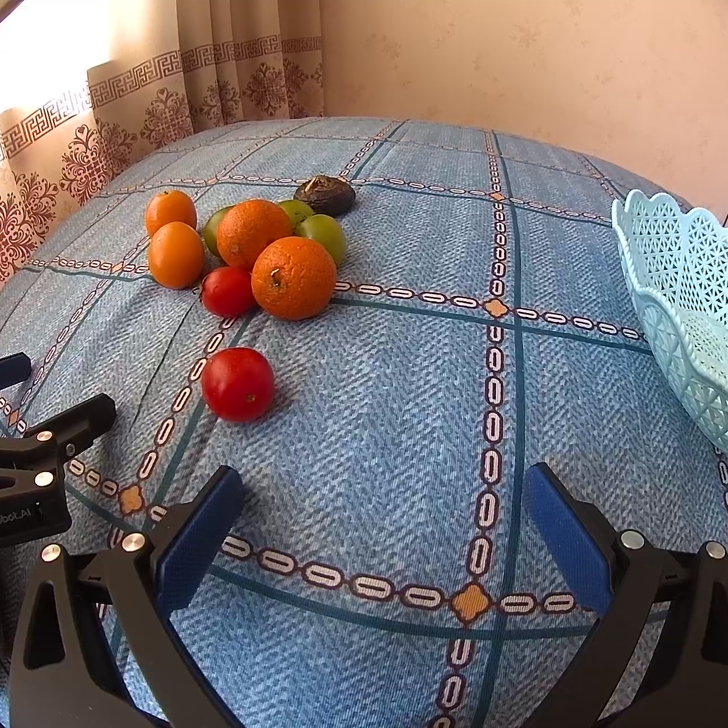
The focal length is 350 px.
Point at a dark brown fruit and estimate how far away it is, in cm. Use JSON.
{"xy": [325, 195], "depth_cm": 19.8}
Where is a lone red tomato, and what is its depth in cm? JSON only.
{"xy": [237, 384], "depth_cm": 11.1}
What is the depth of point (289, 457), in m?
0.117
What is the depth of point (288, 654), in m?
0.075
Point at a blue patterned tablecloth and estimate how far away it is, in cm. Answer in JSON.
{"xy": [386, 437], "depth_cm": 12.2}
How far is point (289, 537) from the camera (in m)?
0.100
